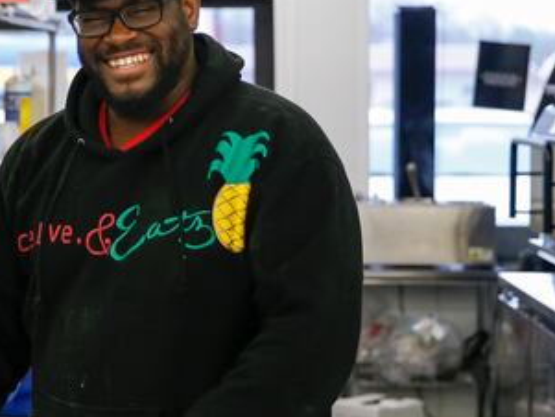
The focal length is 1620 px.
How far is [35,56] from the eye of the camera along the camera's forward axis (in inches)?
280

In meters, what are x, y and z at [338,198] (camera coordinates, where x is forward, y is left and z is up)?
(2.49, -0.09, 0.02)

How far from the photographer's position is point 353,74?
863 centimetres

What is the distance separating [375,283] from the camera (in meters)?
7.46

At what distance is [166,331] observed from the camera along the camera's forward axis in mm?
2440

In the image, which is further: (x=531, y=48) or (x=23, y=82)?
(x=531, y=48)

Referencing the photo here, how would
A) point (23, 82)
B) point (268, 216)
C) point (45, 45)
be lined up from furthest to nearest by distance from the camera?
point (45, 45), point (23, 82), point (268, 216)

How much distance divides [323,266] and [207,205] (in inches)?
7.7

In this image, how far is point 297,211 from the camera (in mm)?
2438

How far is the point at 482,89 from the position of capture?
8.26 m

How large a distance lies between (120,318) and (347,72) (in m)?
6.28

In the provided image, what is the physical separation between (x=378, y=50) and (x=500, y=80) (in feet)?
2.36

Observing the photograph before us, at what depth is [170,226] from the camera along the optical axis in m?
2.45

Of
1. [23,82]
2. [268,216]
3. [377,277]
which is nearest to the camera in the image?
[268,216]

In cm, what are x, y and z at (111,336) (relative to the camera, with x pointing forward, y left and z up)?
(245, 25, -19)

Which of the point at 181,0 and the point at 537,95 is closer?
the point at 181,0

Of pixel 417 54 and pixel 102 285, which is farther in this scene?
pixel 417 54

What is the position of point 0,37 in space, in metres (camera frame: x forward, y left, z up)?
(9.08, 1.56, 0.97)

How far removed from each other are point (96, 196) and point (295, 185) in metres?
0.31

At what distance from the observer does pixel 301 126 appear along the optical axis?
251 centimetres

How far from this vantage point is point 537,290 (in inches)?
233

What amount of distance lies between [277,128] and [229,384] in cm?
40

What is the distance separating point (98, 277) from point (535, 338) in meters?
3.46
